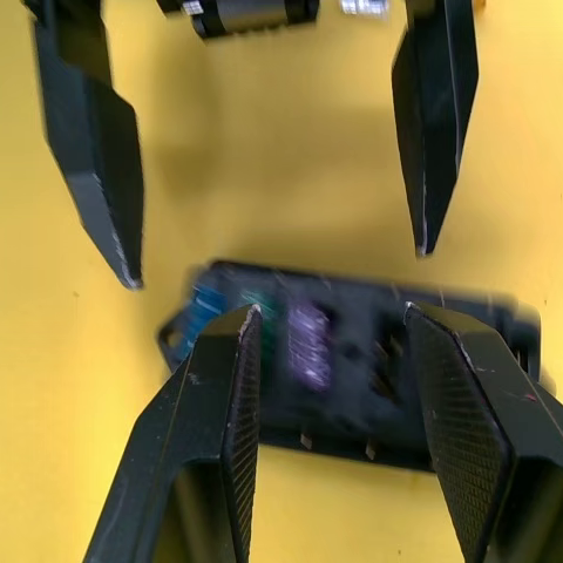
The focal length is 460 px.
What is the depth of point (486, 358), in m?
0.070
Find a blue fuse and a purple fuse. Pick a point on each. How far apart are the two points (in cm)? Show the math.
Blue fuse: pixel (208, 304), depth ≈ 12.4 cm
Purple fuse: pixel (307, 319), depth ≈ 12.0 cm
Difference in the image plane ≈ 2.7 cm
Depth difference = 12.4 - 12.0 = 0.4 cm
Straight-line distance = √(difference in the image plane² + depth difference²) = √(2.7² + 0.4²) = 2.7 cm
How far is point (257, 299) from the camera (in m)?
0.122
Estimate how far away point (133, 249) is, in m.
0.116
